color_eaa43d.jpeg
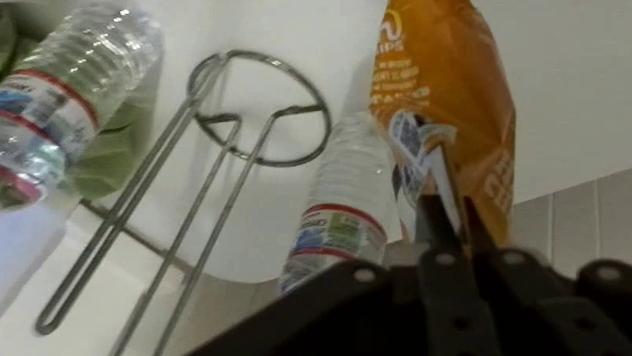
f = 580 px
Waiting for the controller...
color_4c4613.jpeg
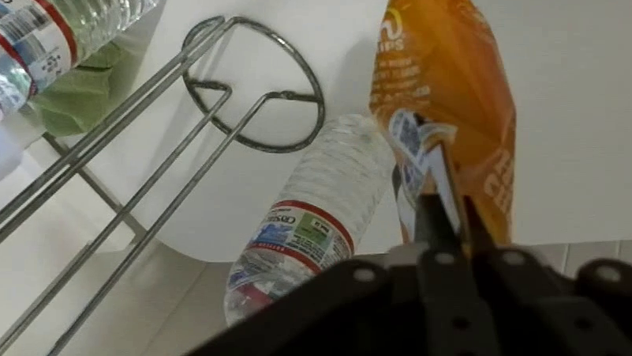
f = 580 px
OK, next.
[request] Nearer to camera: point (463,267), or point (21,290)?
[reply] Point (463,267)
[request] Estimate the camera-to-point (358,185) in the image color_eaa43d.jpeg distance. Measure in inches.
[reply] 16.1 inches
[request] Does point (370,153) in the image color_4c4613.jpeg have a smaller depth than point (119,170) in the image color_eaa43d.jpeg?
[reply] Yes
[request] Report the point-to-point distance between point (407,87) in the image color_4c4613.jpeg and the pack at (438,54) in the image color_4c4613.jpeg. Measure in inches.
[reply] 0.5 inches
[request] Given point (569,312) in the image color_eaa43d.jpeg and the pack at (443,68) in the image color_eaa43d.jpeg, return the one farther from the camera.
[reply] The pack at (443,68) in the image color_eaa43d.jpeg
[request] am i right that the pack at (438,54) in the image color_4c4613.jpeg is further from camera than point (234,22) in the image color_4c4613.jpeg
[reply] No
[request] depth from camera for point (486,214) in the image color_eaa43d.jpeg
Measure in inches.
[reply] 6.2 inches
